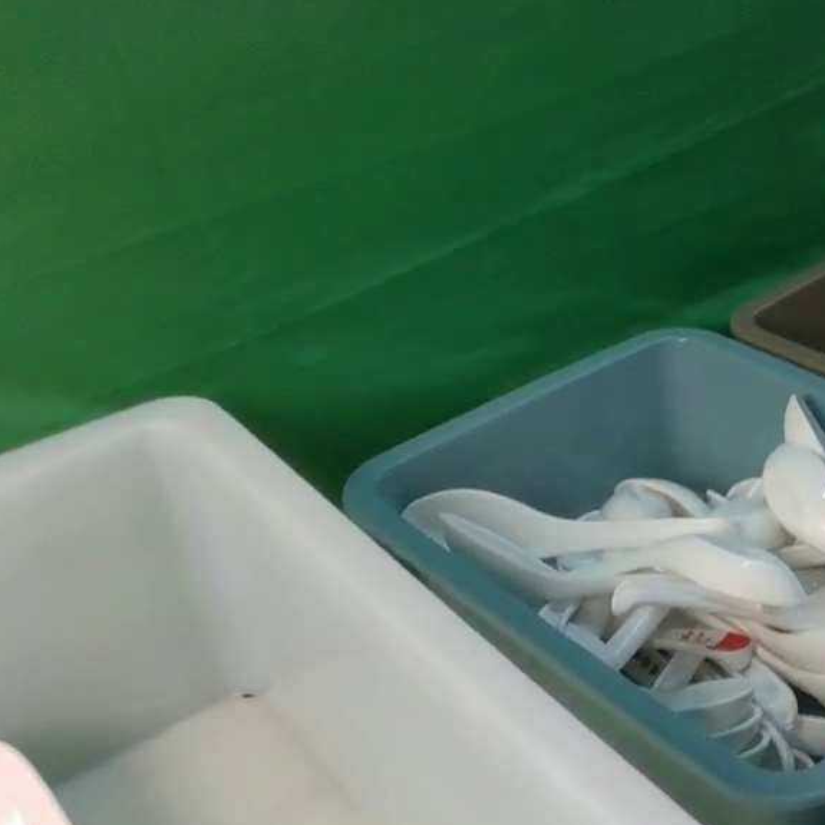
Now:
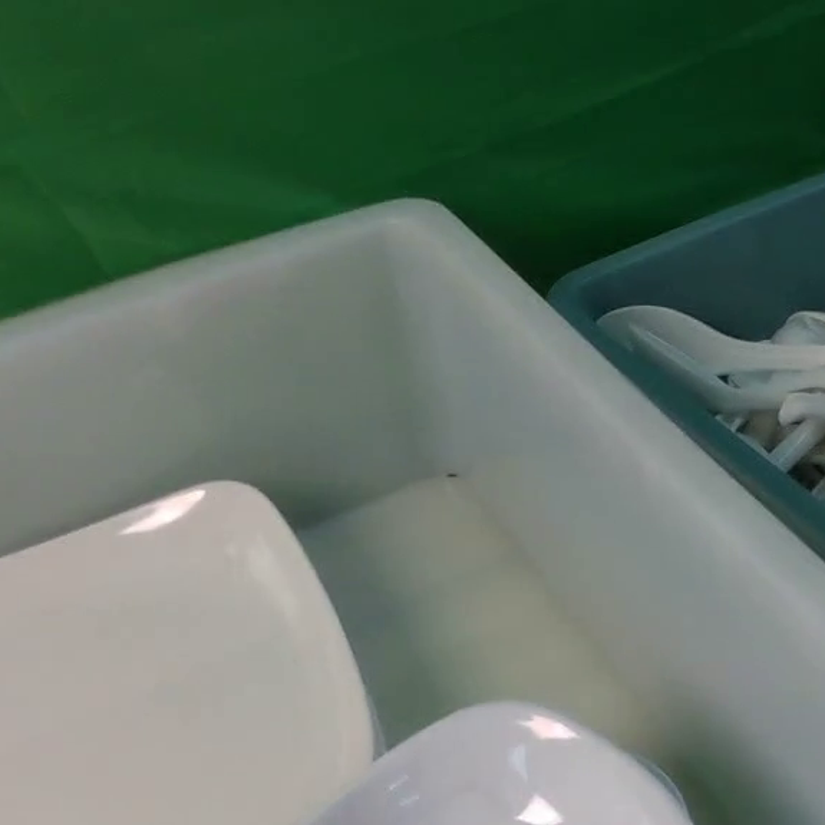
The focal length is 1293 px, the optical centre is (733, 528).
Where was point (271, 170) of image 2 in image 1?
[10, 377]
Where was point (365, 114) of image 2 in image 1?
[119, 308]
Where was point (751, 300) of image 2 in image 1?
[573, 470]
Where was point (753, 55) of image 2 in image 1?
[555, 219]
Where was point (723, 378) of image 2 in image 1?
[550, 561]
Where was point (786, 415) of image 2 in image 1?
[620, 603]
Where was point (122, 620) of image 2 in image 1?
out of view
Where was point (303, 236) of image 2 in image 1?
[51, 448]
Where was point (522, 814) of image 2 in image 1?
out of view
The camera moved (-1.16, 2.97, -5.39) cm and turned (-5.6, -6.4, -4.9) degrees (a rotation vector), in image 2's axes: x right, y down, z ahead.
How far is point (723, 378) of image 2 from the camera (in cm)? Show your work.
In image 1: (550, 561)
Lens distortion: small
Without the rotation = (550, 561) rotated by (5.6, 6.4, 4.9) degrees = (699, 425)
Shift in y = 425 - 378 = 47 px
Pixels from centre = 425 - 528 = -103 px
Depth = (focal length * move down - pixels from centre * move ahead) / shift = (1293 * 2.97 - (-103) * (-5.39)) / 47 = (3840.21 - 555.17) / 47 = 3285.04 / 47 = 69.9 cm
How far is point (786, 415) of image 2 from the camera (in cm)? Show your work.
In image 1: (620, 603)
Lens distortion: small
Without the rotation = (620, 603) rotated by (5.6, 6.4, 4.9) degrees = (764, 473)
Shift in y = 473 - 415 = 58 px
Pixels from centre = 473 - 528 = -55 px
Depth = (focal length * move down - pixels from centre * move ahead) / shift = (1293 * 2.97 - (-55) * (-5.39)) / 58 = (3840.21 - 296.45) / 58 = 3543.76 / 58 = 61.1 cm
